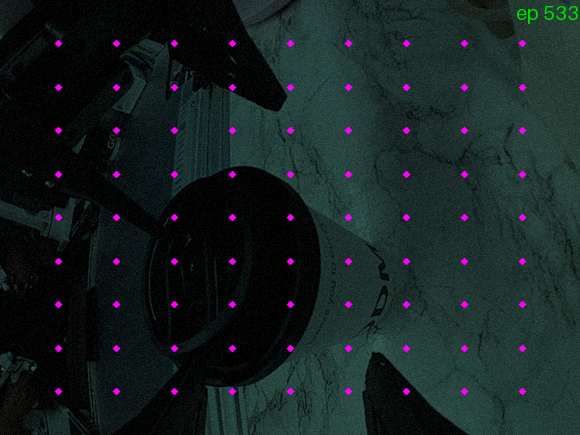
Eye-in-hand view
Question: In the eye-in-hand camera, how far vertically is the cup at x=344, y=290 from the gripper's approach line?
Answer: up 0.4 inches

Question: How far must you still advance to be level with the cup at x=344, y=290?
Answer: 1.2 inches

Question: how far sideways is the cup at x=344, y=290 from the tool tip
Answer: right 0.9 inches

